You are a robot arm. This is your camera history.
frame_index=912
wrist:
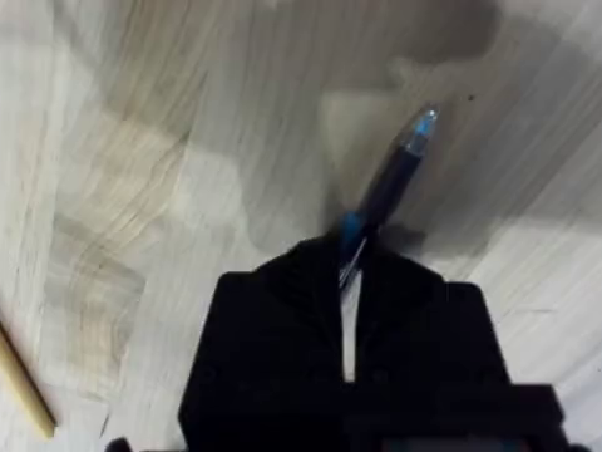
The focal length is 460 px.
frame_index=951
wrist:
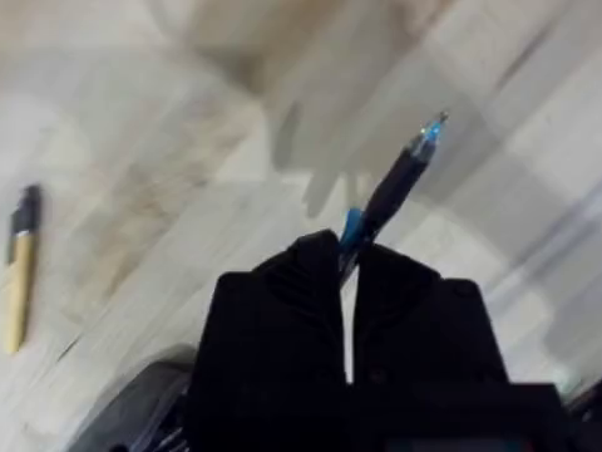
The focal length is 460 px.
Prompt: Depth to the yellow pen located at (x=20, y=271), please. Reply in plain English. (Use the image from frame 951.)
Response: I'd say 34.7 cm.

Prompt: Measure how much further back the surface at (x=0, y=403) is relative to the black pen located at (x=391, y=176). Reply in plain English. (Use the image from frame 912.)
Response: Looks like 14.1 cm.

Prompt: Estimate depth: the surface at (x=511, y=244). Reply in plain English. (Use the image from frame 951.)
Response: 34.0 cm, roughly.

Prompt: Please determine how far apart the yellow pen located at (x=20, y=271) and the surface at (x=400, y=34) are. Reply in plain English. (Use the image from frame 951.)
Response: About 30.8 cm apart.

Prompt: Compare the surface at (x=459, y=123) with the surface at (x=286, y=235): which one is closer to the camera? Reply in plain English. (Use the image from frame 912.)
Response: The closer one is the surface at (x=459, y=123).

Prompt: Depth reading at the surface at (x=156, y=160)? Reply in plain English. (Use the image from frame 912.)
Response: It's about 18.9 cm away.

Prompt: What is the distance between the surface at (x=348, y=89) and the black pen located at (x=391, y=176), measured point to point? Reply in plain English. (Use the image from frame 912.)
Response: Straight line: 3.7 cm.

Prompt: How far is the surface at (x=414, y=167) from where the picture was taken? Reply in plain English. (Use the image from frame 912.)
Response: Looks like 17.2 cm.

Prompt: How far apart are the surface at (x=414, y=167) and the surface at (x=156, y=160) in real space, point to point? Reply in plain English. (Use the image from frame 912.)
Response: My estimate is 10.2 cm.

